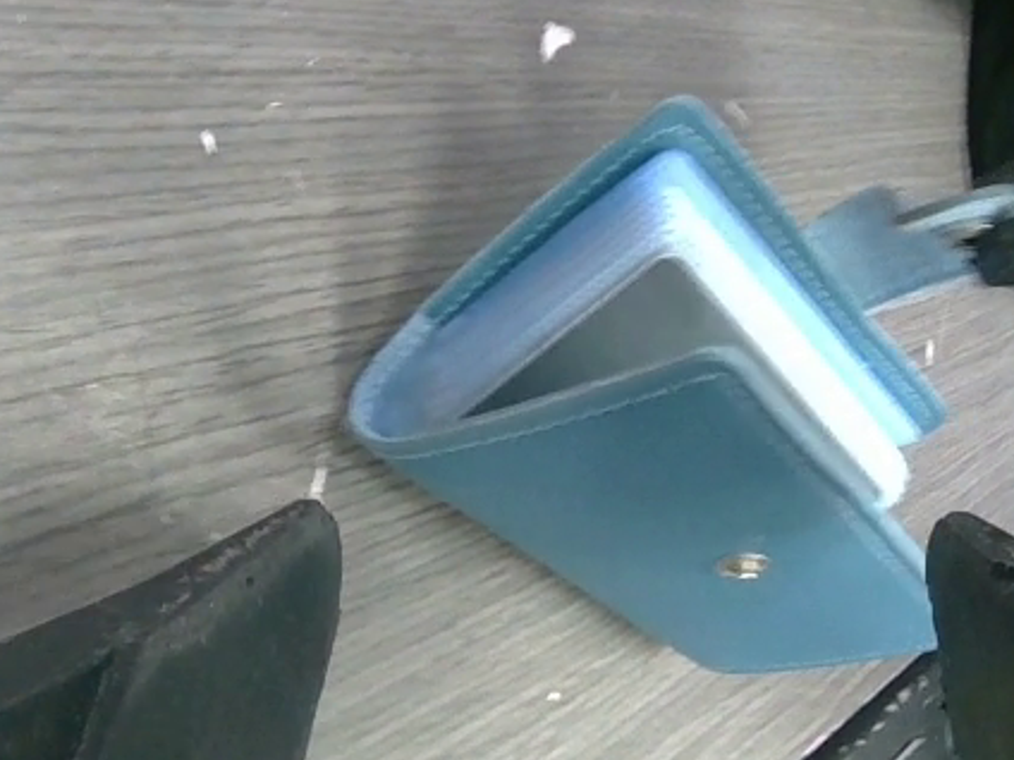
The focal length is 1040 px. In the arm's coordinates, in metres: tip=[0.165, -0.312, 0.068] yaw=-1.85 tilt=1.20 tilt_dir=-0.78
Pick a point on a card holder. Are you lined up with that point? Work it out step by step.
Card holder: pixel (658, 476)
Spot straight below the gripper: (394, 530)
Gap right in the picture ≈ 0.011 m
Gap up in the picture ≈ 0.008 m
Picture right, in the arm's axes = (cos(yaw), sin(yaw)) = (cos(-1.85), sin(-1.85)) = (-0.276, -0.961)
Picture up, in the arm's axes = (-sin(yaw), cos(yaw)) = (0.961, -0.276)
Move = gap right × picture right + gap up × picture up = 0.011 × (-0.276, -0.961) + 0.008 × (0.961, -0.276) = (0.005, -0.013) m
New position = tip + move = (0.165, -0.312) + (0.005, -0.013) = (0.170, -0.325) m
Distance to move = √(0.005² + (-0.013)²) = 0.014 m
Lined up (within 0.02 m)? 0.014 < 0.02, so yes
